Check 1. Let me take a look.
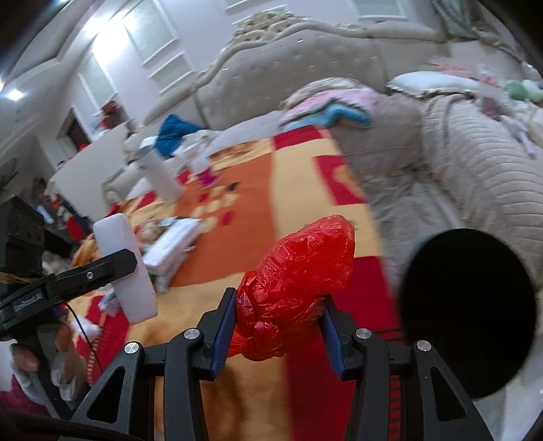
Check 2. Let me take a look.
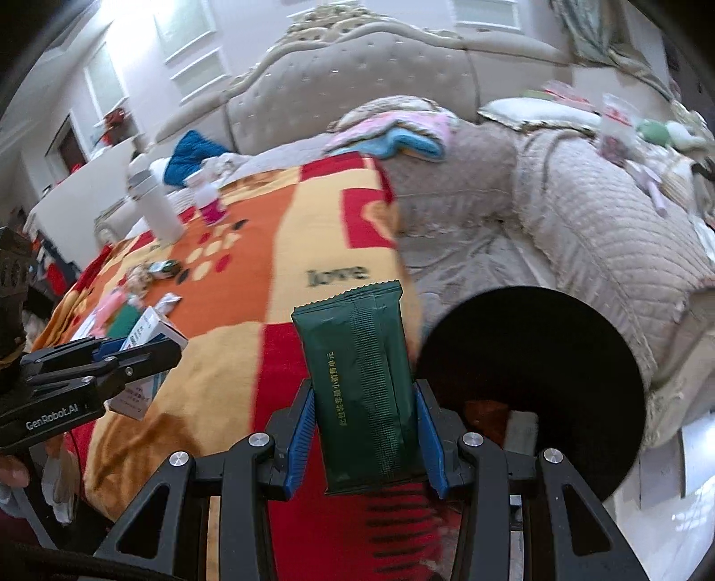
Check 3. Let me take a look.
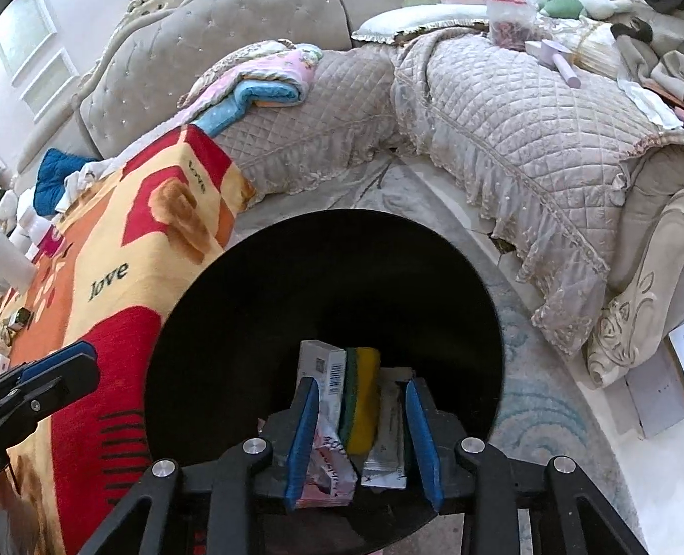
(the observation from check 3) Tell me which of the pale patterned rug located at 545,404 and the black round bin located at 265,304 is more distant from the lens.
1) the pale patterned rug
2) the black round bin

1

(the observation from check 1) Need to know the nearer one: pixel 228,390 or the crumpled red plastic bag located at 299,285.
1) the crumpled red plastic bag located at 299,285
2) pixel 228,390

1

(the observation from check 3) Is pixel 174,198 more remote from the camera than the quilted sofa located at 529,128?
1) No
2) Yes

1

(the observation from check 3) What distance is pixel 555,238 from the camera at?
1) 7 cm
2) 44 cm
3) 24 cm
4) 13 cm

2

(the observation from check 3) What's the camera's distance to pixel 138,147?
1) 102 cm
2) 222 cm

1

